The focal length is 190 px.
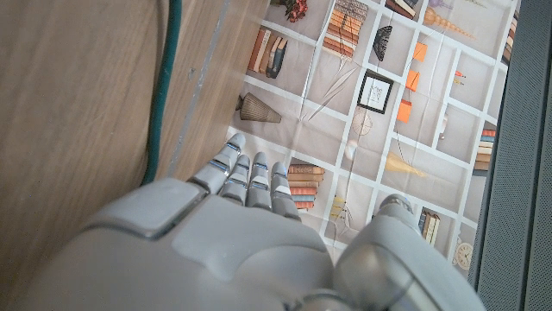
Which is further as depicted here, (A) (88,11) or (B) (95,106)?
(B) (95,106)

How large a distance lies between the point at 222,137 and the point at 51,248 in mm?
388

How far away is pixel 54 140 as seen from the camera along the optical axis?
0.111m

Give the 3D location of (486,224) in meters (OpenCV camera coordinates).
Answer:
(1.237, 0.341, 1.144)

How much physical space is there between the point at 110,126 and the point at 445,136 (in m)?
0.833

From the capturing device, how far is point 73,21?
10.4 centimetres

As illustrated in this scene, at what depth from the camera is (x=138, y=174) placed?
0.642ft

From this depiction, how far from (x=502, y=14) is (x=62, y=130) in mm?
1151

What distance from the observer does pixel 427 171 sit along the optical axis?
2.034 ft

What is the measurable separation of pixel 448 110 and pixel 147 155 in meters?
0.833

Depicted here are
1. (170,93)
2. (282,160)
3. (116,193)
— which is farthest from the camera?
(282,160)

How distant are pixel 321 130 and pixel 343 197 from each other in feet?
0.651

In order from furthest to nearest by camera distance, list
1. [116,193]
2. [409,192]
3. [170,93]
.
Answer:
1. [409,192]
2. [170,93]
3. [116,193]

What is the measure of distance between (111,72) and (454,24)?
949mm

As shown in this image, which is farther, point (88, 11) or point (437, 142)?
point (437, 142)

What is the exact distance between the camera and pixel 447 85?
636 mm

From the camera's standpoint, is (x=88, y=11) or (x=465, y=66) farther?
(x=465, y=66)

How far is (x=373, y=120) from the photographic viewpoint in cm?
60.2

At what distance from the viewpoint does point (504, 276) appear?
1021 mm

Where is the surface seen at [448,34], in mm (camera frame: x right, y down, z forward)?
(565, -396, 642)

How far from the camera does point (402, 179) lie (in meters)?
0.608

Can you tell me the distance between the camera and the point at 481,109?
2.126 feet

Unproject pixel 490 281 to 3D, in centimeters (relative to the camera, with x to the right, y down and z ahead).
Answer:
(116.5, 60.7, 106.1)
